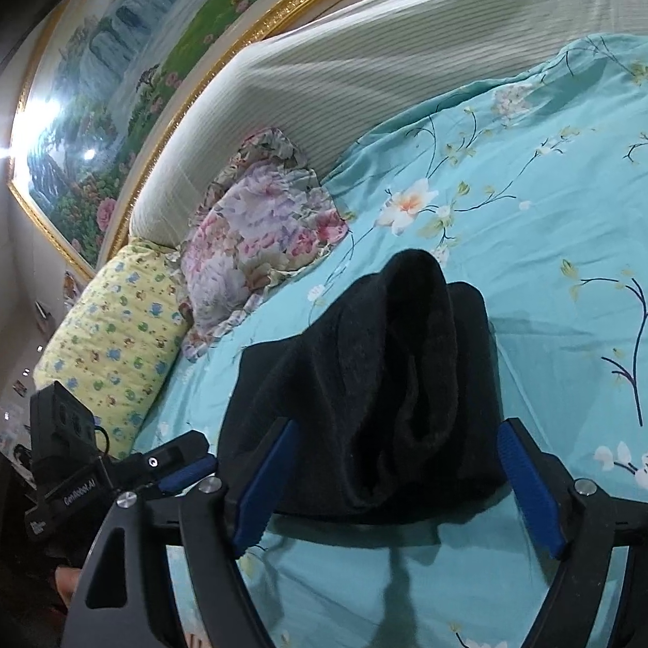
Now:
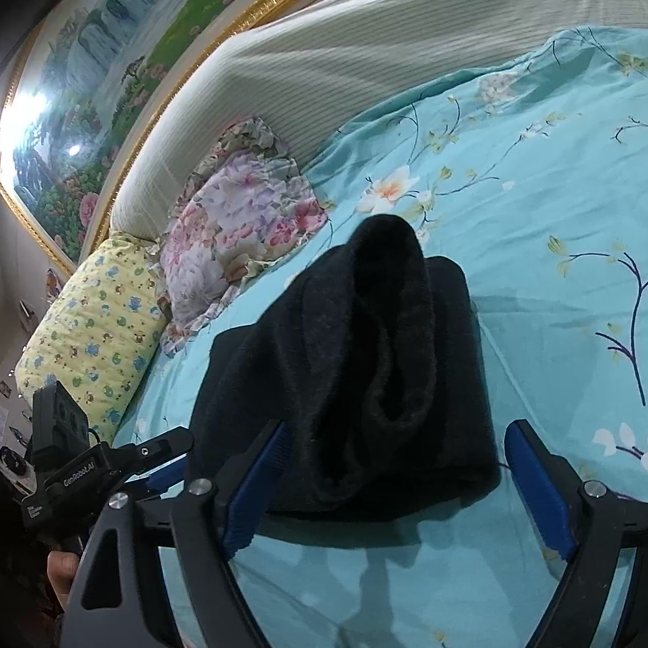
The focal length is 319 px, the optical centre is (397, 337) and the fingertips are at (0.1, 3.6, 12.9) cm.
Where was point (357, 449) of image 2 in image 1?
[387, 463]
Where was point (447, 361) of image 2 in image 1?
[467, 384]
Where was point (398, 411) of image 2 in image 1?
[424, 431]
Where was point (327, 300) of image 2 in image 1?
[361, 331]
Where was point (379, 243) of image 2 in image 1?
[406, 276]
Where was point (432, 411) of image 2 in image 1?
[454, 432]
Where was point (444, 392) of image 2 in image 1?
[464, 413]
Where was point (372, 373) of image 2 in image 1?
[402, 399]
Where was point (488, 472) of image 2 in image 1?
[500, 483]
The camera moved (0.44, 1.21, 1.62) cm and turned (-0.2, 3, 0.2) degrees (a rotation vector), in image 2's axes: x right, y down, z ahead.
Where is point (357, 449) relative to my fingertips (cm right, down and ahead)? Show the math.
Same point in image 1: (387, 463)
Lens distortion: too large to triangulate
Depth by eye ≈ 11.0 cm
Right of the camera ≈ -1.5 cm
Down from the camera ≈ 4.1 cm
From the fingertips = (right, down, depth) − fingertips = (-1.5, 4.1, 11.0) − (0.1, 3.6, 12.9) = (-1.6, 0.5, -1.9) cm
Between the fingers? yes
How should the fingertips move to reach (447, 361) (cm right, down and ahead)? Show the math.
Same point in image 1: (467, 384)
Lens distortion: small
With the camera's turn undone = (467, 384) rotated by (0.2, -3, -0.2) degrees = (450, 382)
Shift in y = 382 − 361 = 21 px
Pixels from centre = 382 − 337 = 45 px
Depth = (focal length × move down − pixels from centre × move ahead) / shift = (319 × 1.21 − 45 × 1.62) / 21 = (385.99 − 72.9) / 21 = 313.09 / 21 = 14.9 cm
Right of the camera = (x − centre x) × depth / focal length = (447 − 397) × 14.9 / 319 = 2.3 cm
Down from the camera = (y − centre y) × depth / focal length = (361 − 337) × 14.9 / 319 = 1.1 cm
From the fingertips = (right, down, depth) − fingertips = (2.3, 1.1, 14.9) − (0.1, 3.6, 12.9) = (2.2, -2.5, 2.0) cm
Between the fingers? no
